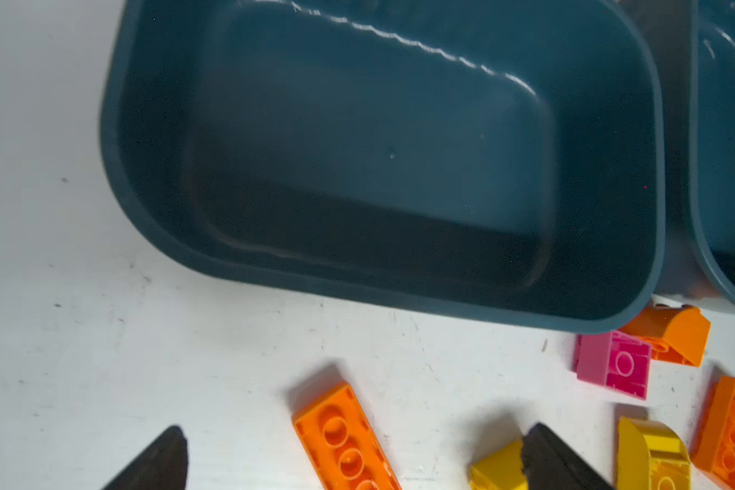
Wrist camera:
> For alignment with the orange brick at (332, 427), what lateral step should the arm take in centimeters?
left: 0.9 cm
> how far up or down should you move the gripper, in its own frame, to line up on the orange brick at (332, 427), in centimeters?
down: 7.3 cm
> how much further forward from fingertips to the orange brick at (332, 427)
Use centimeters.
around 6.0 cm
